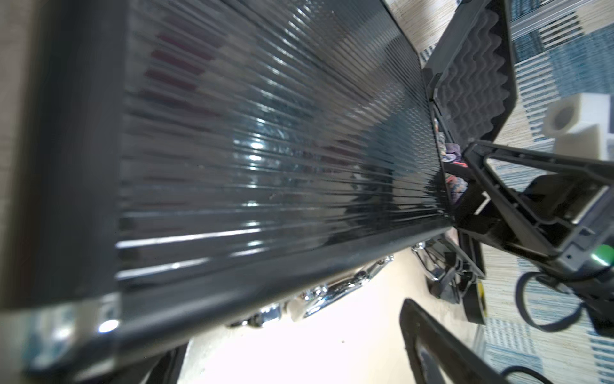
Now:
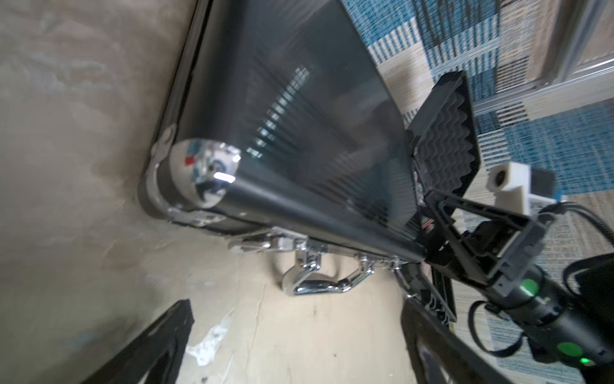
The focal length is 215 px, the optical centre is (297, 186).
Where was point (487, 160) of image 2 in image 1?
[526, 94]
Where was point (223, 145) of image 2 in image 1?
moved
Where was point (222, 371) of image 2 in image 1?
out of view
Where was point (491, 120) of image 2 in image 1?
[532, 43]
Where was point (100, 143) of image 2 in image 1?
out of view
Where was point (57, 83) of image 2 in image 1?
out of view
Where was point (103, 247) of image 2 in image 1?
out of view
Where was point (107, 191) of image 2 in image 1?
out of view
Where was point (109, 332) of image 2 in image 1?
out of view
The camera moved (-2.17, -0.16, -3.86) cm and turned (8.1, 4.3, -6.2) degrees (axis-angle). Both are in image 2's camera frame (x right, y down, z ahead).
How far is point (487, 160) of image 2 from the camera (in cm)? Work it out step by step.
Same point in image 1: (526, 94)
Lens distortion: small
Without the rotation = (526, 94) rotated by (-8.1, -4.3, 6.2) degrees = (492, 154)
Shift in y = 154 - 160 = -6 px, too small to triangulate
Depth by eye: about 67.6 cm
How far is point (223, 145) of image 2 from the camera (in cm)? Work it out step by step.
Same point in image 1: it moved, so can't triangulate
Depth by eye: about 7.5 cm
